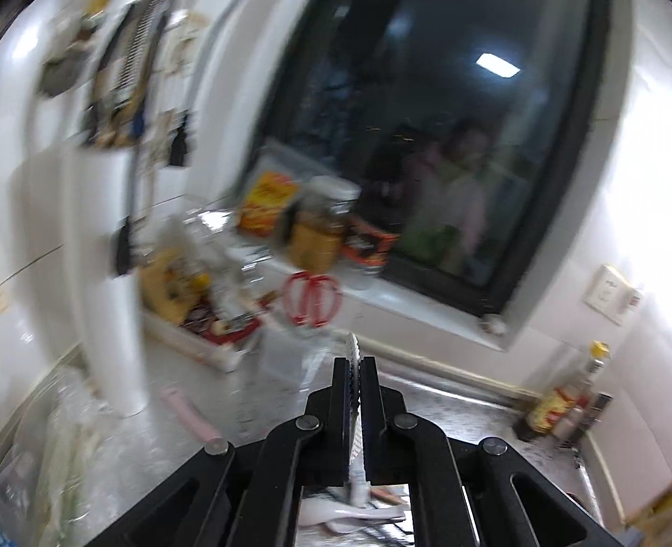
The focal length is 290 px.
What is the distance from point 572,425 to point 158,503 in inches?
28.14

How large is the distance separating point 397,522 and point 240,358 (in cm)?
31.2

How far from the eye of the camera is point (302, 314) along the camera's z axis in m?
0.45

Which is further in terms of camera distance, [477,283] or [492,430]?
[477,283]

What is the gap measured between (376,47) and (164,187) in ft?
1.49

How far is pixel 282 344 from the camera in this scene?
1.307 feet

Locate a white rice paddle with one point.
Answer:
(354,382)

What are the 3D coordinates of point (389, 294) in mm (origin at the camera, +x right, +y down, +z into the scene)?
(96, 37, 511)

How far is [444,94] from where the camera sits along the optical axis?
0.45 meters

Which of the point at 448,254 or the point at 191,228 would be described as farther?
the point at 448,254

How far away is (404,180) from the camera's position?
52.2 cm

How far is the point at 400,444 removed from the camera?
0.230 feet

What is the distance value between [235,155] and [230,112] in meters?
0.09

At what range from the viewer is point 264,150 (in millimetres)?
498

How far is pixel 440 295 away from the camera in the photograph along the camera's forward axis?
55.3 cm

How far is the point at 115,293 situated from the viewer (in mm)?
195

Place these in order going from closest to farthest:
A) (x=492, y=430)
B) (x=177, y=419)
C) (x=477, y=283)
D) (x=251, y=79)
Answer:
(x=177, y=419), (x=251, y=79), (x=492, y=430), (x=477, y=283)

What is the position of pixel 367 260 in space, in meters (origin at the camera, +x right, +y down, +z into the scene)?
(0.049, -0.020, 0.453)
